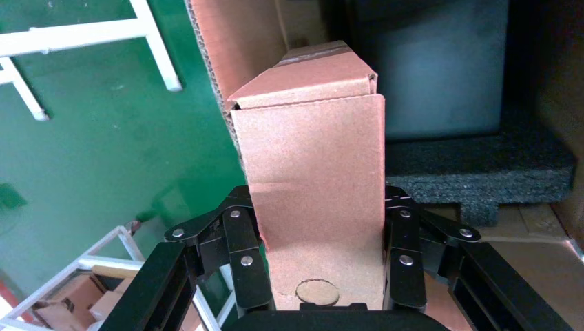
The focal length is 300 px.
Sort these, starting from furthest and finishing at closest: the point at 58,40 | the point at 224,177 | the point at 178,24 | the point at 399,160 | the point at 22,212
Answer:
the point at 22,212 > the point at 224,177 > the point at 178,24 > the point at 58,40 > the point at 399,160

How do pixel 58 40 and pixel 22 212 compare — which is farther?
pixel 22 212

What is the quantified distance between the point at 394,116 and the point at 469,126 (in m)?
0.100

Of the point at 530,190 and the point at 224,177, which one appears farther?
the point at 224,177

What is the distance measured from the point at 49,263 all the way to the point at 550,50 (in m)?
3.413

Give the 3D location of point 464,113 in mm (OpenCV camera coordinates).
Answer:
(233, -76, 404)

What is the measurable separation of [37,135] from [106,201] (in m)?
0.509

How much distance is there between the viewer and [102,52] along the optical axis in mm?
1214

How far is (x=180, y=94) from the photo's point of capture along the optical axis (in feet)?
4.004

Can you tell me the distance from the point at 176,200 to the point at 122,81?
0.642m

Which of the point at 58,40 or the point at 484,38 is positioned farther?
the point at 58,40

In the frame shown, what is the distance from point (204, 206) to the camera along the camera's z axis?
1.567 m

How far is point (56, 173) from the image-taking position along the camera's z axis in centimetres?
181.1

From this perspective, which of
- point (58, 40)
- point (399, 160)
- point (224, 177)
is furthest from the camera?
point (224, 177)

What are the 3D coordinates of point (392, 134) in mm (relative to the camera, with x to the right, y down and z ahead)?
(151, -53, 451)

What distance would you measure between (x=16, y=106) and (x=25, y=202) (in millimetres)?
921

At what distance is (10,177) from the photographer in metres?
2.010

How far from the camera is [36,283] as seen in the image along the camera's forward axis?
9.780 ft

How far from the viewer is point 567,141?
33.6 cm

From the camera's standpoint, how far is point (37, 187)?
1968 millimetres

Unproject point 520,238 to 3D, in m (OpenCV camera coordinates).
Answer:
(0.274, 0.084, 0.356)

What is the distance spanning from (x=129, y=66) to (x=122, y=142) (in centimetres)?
43.3

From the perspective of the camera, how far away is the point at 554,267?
31.9cm
